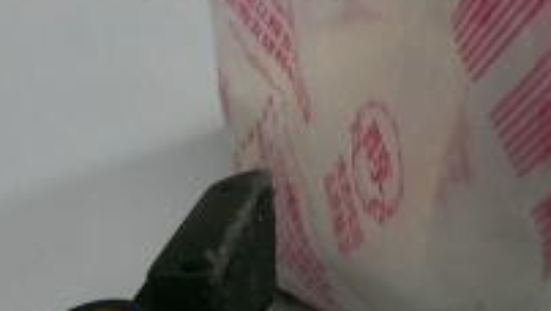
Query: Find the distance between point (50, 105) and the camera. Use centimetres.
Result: 26.8 cm
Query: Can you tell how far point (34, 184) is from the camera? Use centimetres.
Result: 23.6 cm
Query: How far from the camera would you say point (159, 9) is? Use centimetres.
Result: 31.8 cm
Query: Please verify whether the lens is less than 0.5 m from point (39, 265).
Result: yep
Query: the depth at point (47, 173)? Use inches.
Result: 9.5 in
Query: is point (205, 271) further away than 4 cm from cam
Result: yep
